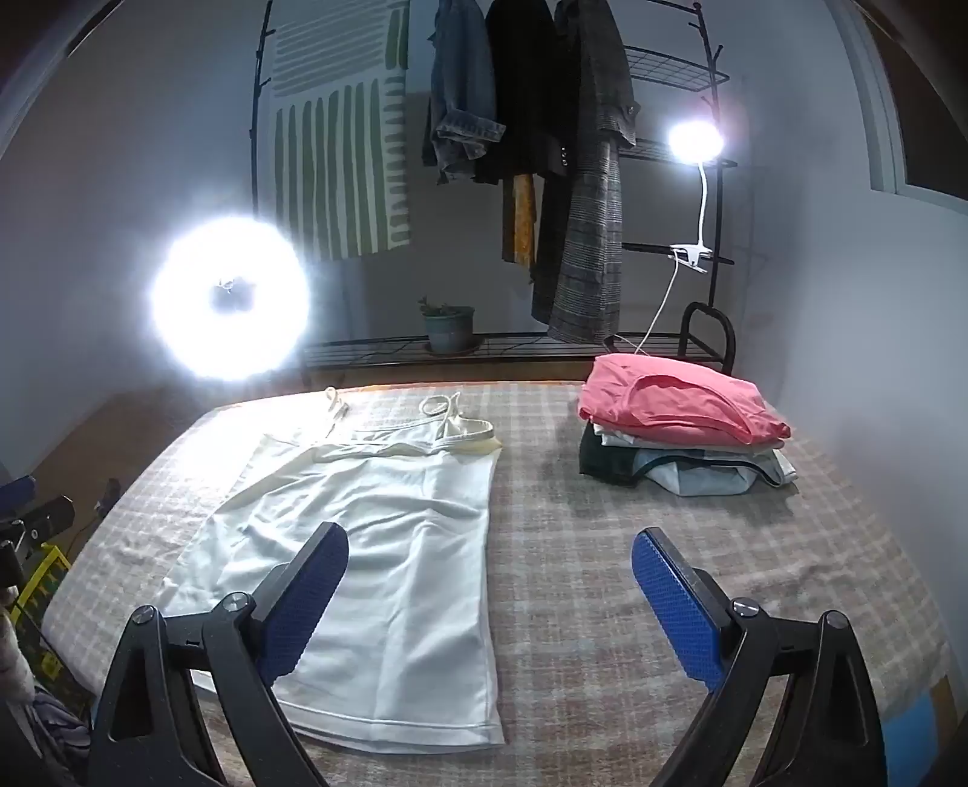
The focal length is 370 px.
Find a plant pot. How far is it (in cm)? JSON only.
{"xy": [452, 332], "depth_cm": 104.9}
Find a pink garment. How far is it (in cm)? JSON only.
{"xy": [663, 400], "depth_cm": 43.0}
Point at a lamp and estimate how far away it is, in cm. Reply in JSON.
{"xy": [230, 293], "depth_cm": 56.1}
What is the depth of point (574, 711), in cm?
19.4
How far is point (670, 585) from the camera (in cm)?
8.4
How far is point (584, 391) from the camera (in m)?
0.460
